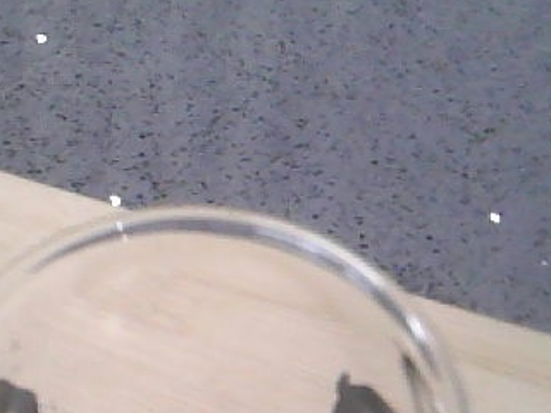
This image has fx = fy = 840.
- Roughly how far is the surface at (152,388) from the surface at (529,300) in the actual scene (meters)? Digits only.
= 0.167
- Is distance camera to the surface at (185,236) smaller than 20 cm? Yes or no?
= Yes.
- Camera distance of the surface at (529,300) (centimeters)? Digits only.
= 24.8
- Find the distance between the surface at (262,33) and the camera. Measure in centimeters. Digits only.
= 34.6
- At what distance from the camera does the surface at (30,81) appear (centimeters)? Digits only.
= 30.8
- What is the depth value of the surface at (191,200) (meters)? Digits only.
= 0.267
